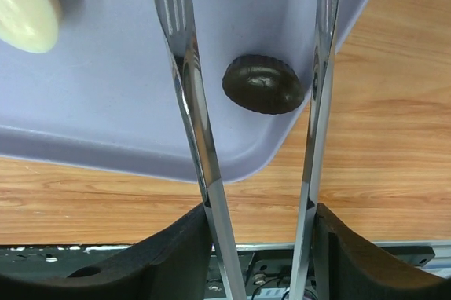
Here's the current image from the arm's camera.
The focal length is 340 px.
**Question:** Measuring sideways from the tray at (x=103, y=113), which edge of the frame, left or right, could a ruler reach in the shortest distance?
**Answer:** left

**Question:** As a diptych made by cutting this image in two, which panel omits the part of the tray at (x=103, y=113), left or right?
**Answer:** right

